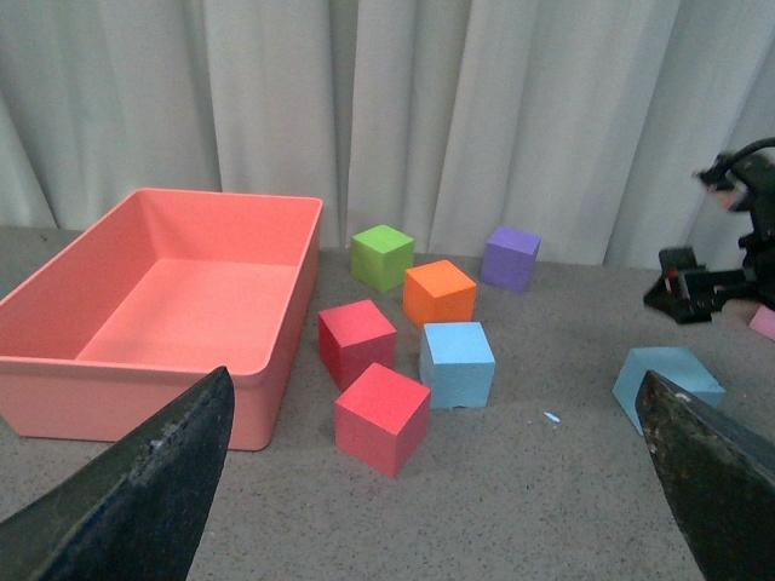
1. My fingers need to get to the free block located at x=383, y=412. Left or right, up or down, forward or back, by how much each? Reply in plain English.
It's 1.1 centimetres left, 20.5 centimetres down and 21.3 centimetres forward.
